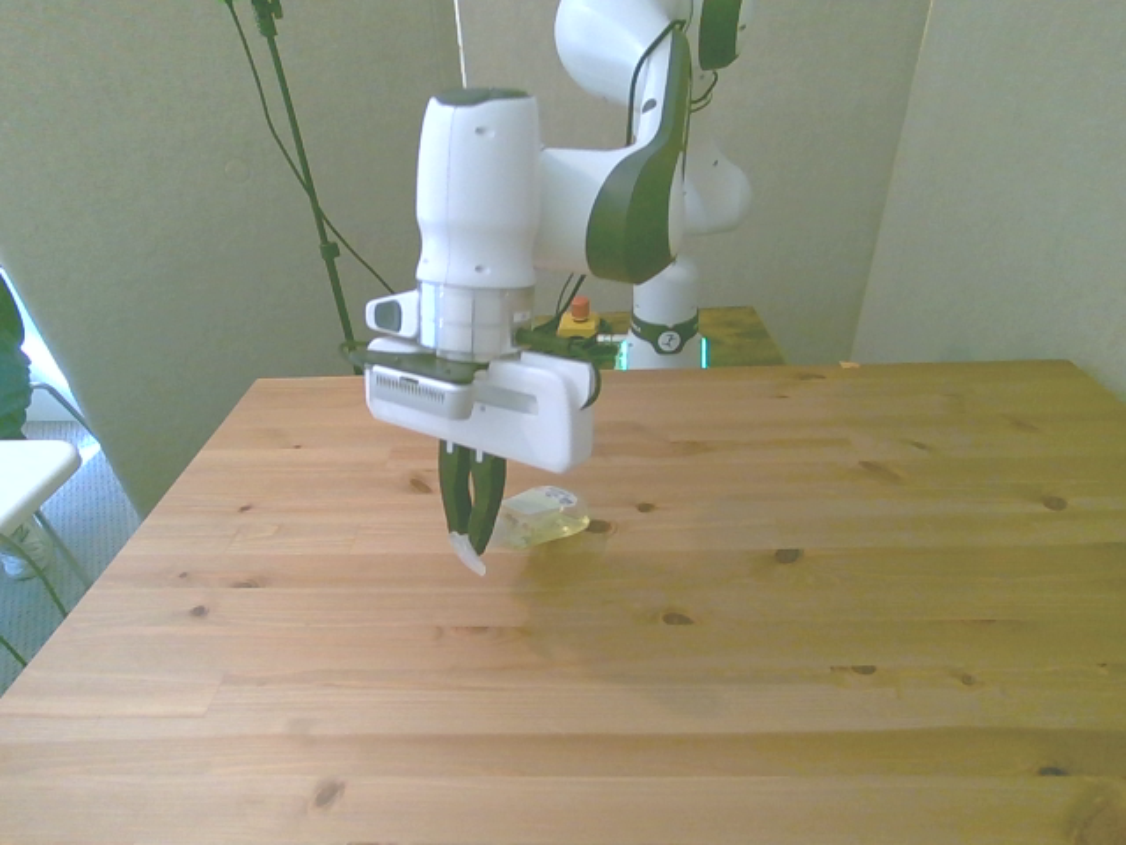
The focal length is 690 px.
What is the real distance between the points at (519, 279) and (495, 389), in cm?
8.1
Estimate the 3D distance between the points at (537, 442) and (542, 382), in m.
0.044
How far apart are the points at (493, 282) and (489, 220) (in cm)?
4.0
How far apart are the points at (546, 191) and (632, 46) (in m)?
0.178
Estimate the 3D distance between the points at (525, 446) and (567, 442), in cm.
3.5
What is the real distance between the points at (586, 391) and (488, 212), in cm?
13.6
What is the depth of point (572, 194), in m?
0.504
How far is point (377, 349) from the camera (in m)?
0.546
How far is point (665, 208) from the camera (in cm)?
49.7
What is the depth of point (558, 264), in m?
0.544
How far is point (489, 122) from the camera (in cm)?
43.7
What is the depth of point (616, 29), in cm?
59.0
